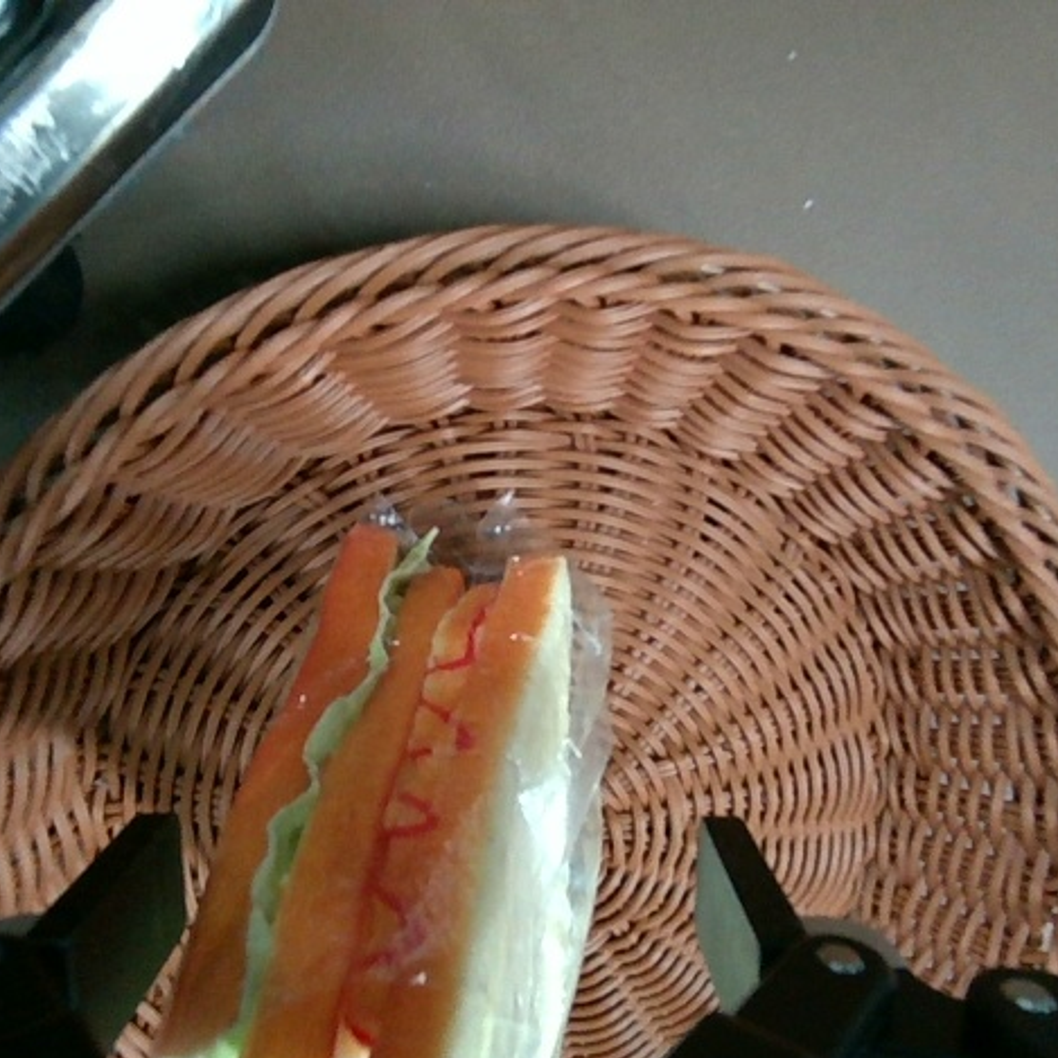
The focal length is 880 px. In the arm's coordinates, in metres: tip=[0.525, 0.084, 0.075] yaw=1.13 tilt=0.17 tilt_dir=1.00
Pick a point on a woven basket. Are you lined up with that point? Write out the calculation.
Woven basket: pixel (869, 664)
Spot straight below the gripper: (446, 833)
Error right in the image ≈ 0.127 m
Error up in the image ≈ 0.003 m
Image right, in the arm's axes = (cos(yaw), sin(yaw)) = (cos(1.13), sin(1.13)) = (0.427, 0.904)
Image up, in the arm's axes = (-sin(yaw), cos(yaw)) = (-0.904, 0.427)
Move = error right × image right + error up × image up = 0.127 × (0.427, 0.904) + 0.003 × (-0.904, 0.427) = (0.052, 0.116) m
New position = tip + move = (0.525, 0.084) + (0.052, 0.116) = (0.577, 0.200) m
Distance to move = √(0.052² + 0.116²) = 0.127 m
Lined up (within 0.02 m)? 0.127 ≥ 0.02, so no
